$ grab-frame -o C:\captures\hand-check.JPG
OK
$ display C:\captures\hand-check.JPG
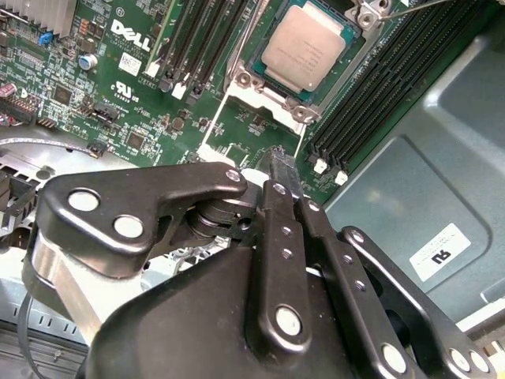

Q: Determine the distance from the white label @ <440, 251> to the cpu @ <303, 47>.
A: 14.1 cm
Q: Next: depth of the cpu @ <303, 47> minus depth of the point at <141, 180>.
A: 10.7 cm
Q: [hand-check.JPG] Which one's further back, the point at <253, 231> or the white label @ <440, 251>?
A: the white label @ <440, 251>
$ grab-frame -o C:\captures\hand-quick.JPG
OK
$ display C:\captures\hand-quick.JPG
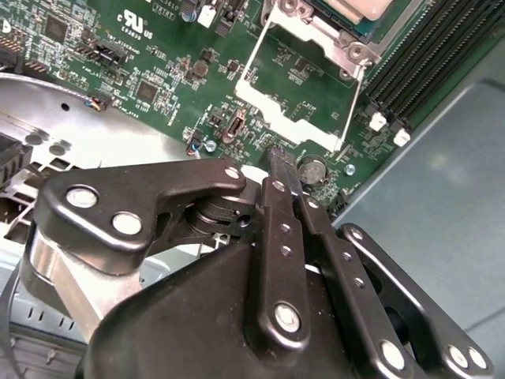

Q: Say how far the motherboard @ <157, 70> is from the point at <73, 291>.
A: 15.5 cm
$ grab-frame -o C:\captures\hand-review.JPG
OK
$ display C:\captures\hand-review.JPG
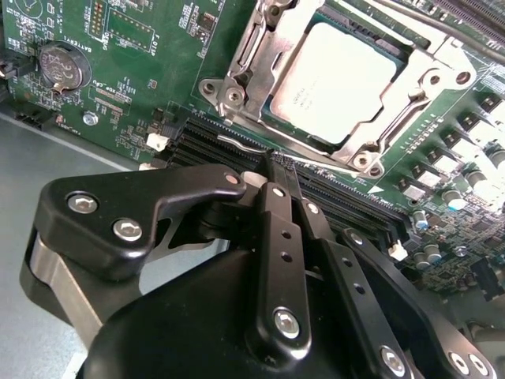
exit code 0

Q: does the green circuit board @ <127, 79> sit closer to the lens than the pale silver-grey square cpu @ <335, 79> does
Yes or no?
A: no
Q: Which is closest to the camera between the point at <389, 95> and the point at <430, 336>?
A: the point at <430, 336>
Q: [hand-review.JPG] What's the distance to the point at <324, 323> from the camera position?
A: 7.8 cm
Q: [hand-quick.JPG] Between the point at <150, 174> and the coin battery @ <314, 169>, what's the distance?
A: 14.6 cm
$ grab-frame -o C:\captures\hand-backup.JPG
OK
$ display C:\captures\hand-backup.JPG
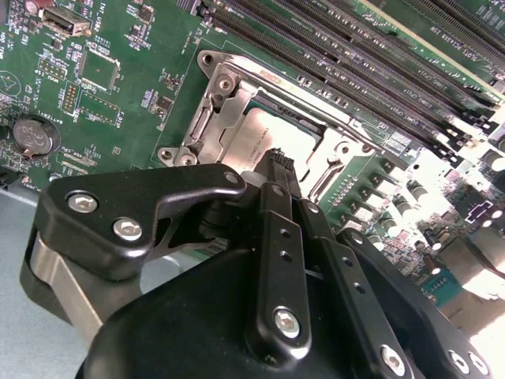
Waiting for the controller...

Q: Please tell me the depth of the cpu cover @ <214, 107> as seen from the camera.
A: 15.7 cm
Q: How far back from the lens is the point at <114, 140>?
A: 17.1 cm
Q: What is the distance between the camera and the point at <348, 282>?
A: 8.5 cm
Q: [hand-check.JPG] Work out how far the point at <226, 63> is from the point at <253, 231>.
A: 14.6 cm
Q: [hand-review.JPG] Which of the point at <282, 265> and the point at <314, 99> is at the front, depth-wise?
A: the point at <282, 265>
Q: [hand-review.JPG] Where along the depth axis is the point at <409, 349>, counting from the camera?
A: 8.8 cm
